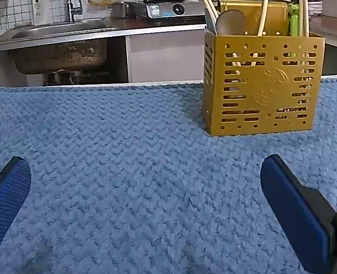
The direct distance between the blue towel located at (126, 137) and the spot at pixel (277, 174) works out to 278 millimetres.
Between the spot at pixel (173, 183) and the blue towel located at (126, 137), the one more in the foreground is the spot at pixel (173, 183).
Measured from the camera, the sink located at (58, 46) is 1067 millimetres away.
